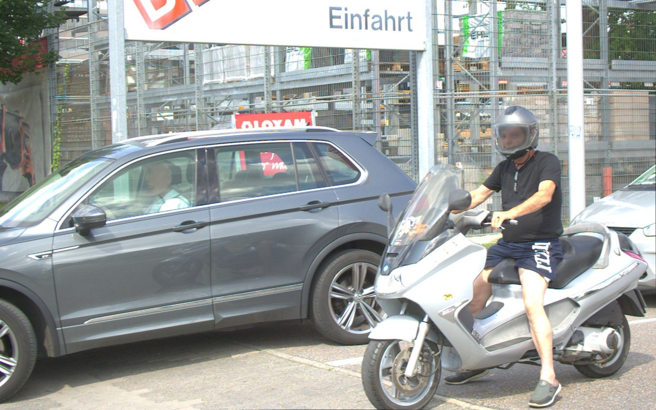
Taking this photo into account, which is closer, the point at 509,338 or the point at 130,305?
the point at 509,338

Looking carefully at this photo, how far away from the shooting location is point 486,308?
22.8 ft

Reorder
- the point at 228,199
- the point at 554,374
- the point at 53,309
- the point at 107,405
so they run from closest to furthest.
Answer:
1. the point at 554,374
2. the point at 107,405
3. the point at 53,309
4. the point at 228,199

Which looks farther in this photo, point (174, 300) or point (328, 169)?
point (328, 169)

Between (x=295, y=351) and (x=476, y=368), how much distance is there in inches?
88.5

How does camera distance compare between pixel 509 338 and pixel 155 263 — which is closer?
pixel 509 338

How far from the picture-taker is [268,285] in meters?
8.23

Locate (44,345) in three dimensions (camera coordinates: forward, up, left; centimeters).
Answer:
(754, -93, 181)

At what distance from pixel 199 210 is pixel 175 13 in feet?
16.4

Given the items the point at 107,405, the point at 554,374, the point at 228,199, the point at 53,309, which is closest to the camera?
the point at 554,374

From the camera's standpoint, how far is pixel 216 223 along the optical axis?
316 inches

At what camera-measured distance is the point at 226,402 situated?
7059 millimetres

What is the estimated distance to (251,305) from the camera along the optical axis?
8191mm

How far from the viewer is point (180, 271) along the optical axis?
796cm

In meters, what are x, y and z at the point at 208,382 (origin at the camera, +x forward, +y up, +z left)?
(7.57, -1.17, 0.76)

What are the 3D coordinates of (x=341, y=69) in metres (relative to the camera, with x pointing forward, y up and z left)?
(17.85, 1.98, -0.23)

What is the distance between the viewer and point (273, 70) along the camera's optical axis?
1870cm

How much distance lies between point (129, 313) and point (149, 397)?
0.64 meters

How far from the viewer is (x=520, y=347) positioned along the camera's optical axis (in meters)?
6.46

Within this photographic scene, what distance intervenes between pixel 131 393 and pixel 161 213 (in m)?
2.04

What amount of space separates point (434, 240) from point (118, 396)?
2.53 meters

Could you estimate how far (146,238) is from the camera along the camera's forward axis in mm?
7860

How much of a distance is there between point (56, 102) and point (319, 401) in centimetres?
2190
